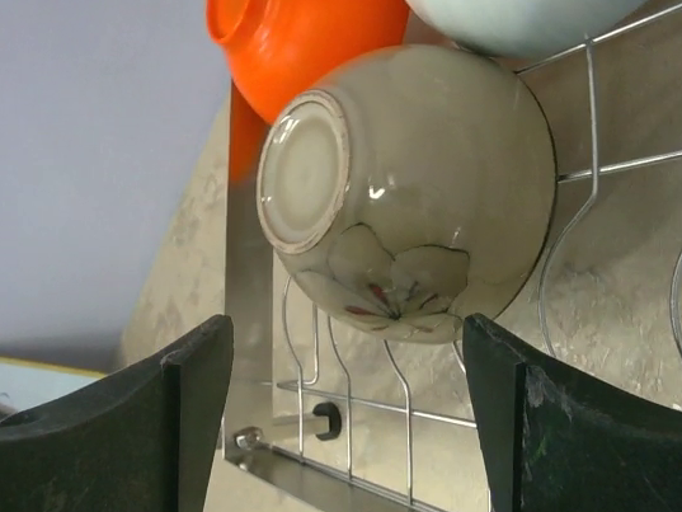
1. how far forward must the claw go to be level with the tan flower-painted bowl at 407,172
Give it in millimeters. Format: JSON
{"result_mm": 27}
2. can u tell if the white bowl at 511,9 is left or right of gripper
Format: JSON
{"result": "right"}
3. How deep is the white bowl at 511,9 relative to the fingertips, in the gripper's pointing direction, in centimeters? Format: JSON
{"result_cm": 6.8}
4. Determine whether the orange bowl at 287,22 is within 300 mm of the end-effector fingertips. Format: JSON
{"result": true}
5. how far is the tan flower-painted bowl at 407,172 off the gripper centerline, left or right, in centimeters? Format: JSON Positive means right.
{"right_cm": 1.7}
